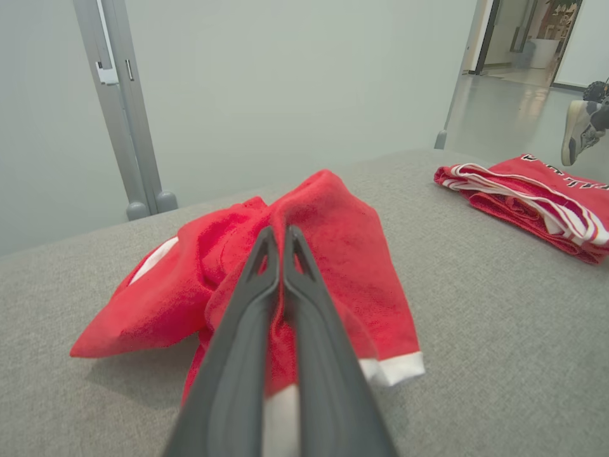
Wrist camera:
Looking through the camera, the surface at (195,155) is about 25.3 in away.
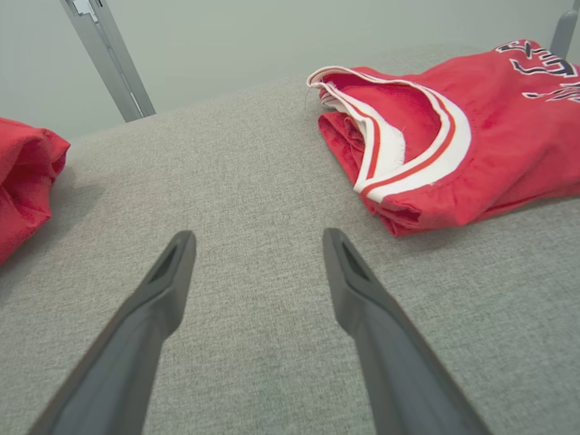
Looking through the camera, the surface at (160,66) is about 24.9 in away.
